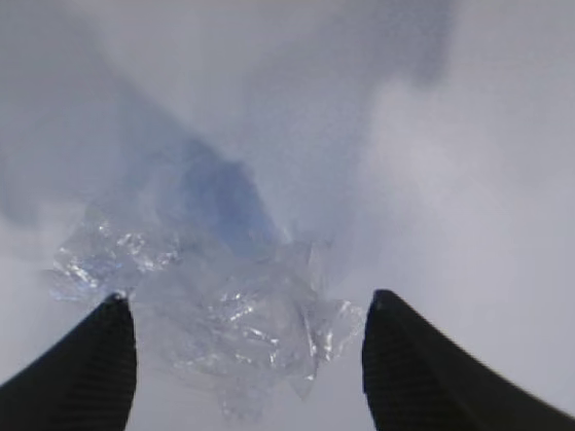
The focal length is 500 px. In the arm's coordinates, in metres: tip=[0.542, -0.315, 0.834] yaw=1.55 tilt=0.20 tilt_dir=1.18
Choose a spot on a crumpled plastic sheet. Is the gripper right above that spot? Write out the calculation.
Crumpled plastic sheet: at (215, 307)
Where the gripper would land: (221, 225)
Gap right in the picture ≈ -0.002 m
Gap up in the picture ≈ -0.029 m
Picture right, in the arm's axes = (cos(yaw), sin(yaw)) = (cos(1.55), sin(1.55)) = (0.021, 1.000)
Picture up, in the arm's axes = (-sin(yaw), cos(yaw)) = (-1.000, 0.021)
Move = gap right * picture right + gap up * picture up = -0.002 * (0.021, 1.000) + (-0.029) * (-1.000, 0.021) = (0.029, -0.003) m
New position = tip + move = (0.542, -0.315) + (0.029, -0.003) = (0.571, -0.318) m
Length of the move = sqrt(0.029^2 + (-0.003)^2) = 0.029 m
Lined up (within 0.02 m)? 0.029 >= 0.02, so no
